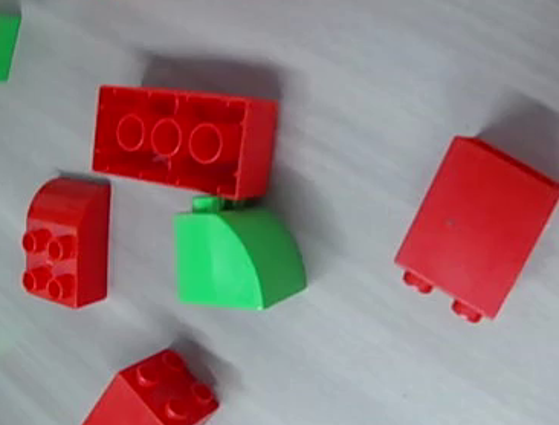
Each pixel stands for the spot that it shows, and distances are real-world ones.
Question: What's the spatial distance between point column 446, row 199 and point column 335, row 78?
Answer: 64mm

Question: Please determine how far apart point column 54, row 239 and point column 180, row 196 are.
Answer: 53mm

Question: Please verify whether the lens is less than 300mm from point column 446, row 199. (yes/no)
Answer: yes

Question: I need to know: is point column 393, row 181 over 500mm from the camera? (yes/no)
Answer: no

